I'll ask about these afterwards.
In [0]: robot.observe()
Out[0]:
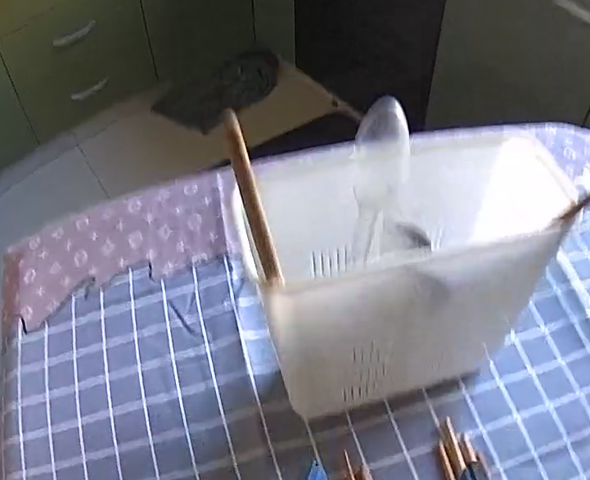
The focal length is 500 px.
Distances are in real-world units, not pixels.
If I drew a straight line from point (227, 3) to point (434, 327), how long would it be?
175.4 cm.
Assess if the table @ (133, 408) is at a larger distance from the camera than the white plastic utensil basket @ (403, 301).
Yes.
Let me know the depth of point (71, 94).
158.1 cm.
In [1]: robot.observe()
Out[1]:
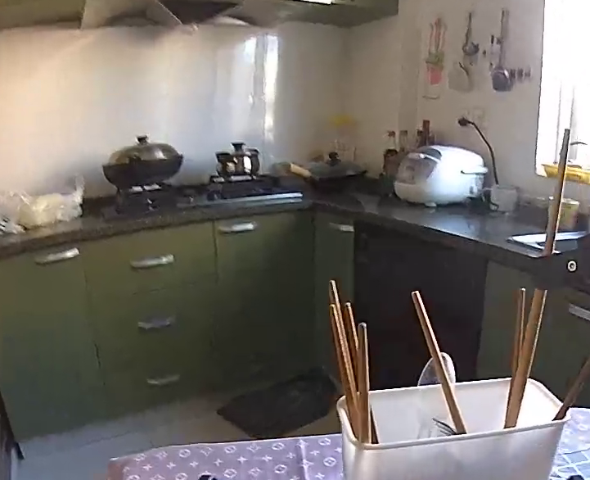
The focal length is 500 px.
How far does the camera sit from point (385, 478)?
26.2 cm.
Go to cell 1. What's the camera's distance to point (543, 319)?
101.5 cm.
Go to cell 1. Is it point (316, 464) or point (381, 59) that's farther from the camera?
Point (381, 59).
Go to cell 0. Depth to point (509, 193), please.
23.7 cm.
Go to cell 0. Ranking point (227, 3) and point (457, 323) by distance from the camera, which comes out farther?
Point (227, 3).
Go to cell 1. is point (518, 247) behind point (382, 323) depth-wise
No.
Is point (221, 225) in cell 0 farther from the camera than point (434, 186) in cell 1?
No.
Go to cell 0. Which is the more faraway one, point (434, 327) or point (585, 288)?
Point (585, 288).
